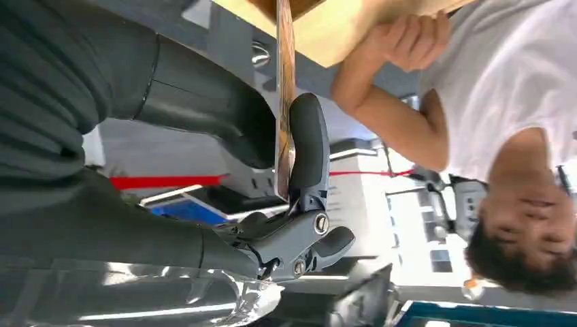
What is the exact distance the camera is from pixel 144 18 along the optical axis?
1491 millimetres

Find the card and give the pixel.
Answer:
(283,101)

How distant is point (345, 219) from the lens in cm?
499.5

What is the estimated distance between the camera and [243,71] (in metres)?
1.408
